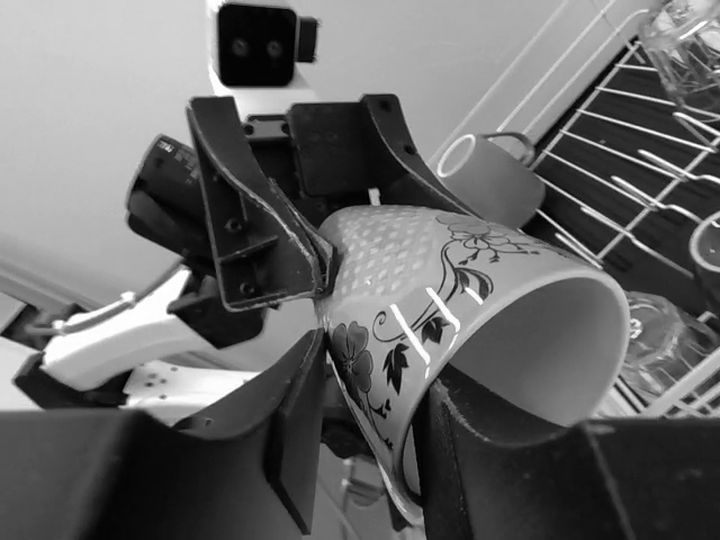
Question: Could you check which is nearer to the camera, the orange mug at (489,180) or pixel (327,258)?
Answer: pixel (327,258)

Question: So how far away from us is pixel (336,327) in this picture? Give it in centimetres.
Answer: 13.9

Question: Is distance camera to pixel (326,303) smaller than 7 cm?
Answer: nope

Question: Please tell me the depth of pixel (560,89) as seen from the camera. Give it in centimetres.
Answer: 56.0

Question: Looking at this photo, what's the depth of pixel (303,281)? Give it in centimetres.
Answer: 15.7

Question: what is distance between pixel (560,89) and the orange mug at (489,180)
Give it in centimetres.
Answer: 19.8

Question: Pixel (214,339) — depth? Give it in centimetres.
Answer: 37.1

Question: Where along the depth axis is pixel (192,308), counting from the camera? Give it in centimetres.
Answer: 34.5

